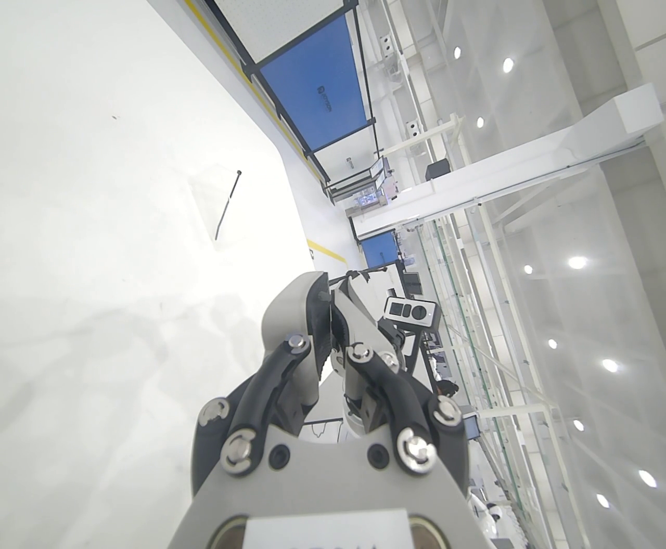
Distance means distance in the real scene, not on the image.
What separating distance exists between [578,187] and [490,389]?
137.59 inches

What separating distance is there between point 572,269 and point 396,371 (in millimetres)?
4362

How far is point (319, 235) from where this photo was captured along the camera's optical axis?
7.727 ft

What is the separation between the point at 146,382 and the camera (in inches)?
7.12

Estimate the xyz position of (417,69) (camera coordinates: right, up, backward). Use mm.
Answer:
(1637, 3824, -4191)

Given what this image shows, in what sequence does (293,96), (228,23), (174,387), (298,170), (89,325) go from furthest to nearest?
(298,170) > (293,96) > (228,23) > (174,387) > (89,325)

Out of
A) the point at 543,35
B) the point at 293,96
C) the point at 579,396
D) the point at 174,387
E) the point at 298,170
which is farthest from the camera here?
the point at 579,396

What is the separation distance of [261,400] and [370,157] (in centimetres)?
315.3

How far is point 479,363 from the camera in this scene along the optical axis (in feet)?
14.349

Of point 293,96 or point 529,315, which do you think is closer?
point 293,96

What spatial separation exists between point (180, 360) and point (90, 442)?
0.075 meters

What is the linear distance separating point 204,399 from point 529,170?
3.734 m

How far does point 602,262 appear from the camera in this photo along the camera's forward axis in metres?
2.727

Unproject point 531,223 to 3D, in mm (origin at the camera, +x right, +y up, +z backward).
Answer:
(3025, 843, -3427)

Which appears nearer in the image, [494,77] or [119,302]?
[119,302]

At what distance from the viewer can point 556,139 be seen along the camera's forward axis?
8.447 ft

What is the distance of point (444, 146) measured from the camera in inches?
160.63

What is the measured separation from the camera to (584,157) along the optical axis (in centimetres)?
246.2

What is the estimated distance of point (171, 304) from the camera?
216 millimetres

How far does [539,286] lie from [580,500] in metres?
3.378

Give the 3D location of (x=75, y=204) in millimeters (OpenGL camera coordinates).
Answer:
(-177, 54, -163)

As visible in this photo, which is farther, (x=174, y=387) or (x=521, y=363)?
(x=521, y=363)

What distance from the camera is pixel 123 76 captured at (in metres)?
0.223
